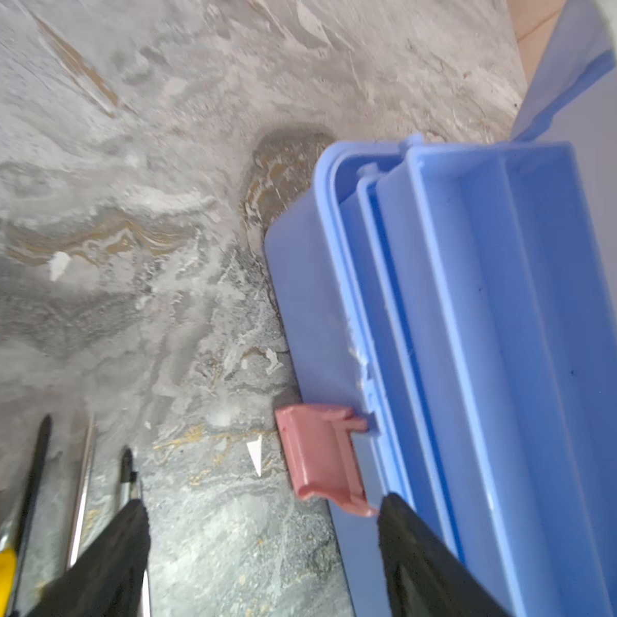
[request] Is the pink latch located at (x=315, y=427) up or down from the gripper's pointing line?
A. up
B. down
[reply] B
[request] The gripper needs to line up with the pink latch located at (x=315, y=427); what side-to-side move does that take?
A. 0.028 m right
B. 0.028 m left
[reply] A
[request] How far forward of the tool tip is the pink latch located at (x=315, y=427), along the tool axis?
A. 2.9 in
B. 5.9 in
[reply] A
